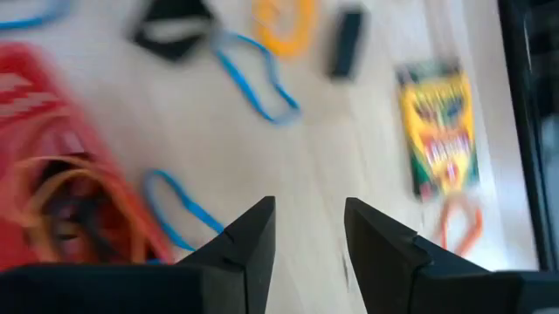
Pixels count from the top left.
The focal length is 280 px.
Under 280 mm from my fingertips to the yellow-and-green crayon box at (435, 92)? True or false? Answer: True
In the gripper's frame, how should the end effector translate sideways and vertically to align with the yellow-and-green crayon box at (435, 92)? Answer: Right by 120 mm, then up by 27 mm
